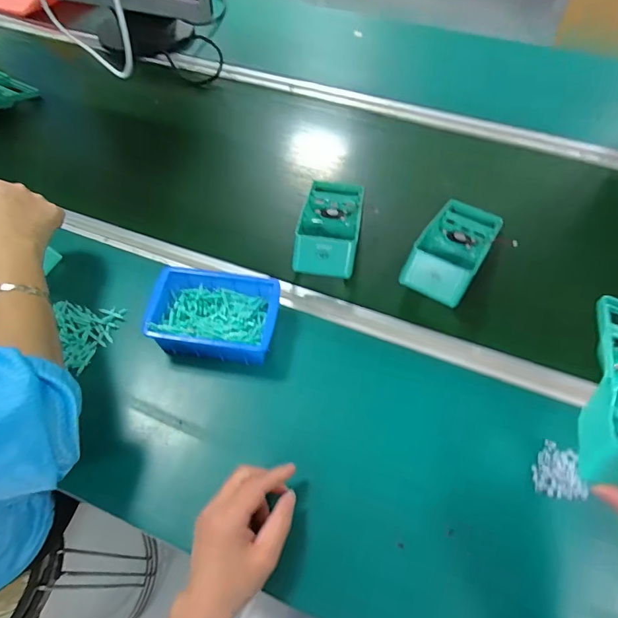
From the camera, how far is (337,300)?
0.557m

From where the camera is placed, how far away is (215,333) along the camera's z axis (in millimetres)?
464

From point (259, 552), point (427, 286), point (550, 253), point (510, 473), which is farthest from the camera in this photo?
point (550, 253)

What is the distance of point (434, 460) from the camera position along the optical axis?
0.491 m

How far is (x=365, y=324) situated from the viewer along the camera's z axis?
1.722ft

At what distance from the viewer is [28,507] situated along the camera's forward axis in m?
0.485

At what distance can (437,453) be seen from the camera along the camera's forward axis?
493 mm

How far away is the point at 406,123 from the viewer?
728 millimetres

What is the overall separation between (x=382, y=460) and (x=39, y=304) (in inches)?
16.12

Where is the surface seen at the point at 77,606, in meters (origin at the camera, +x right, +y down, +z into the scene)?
(-0.523, 0.673, 0.868)

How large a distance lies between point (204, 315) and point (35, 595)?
50.4 centimetres

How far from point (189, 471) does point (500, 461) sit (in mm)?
348

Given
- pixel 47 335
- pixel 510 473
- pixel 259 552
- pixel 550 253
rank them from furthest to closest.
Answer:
pixel 550 253, pixel 510 473, pixel 47 335, pixel 259 552

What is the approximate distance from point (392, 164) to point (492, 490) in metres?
0.532

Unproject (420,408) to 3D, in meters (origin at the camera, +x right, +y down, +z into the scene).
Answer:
(0.136, 0.124, 0.511)

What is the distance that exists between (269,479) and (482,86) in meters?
1.034

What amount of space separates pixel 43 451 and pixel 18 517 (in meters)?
0.245

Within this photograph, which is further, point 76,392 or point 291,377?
point 291,377

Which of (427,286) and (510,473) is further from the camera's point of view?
(427,286)

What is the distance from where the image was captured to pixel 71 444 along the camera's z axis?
35.3cm

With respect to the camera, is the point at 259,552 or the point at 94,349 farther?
the point at 94,349

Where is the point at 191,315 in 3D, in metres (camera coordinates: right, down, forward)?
(-0.140, 0.010, 0.495)

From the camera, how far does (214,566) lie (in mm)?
335
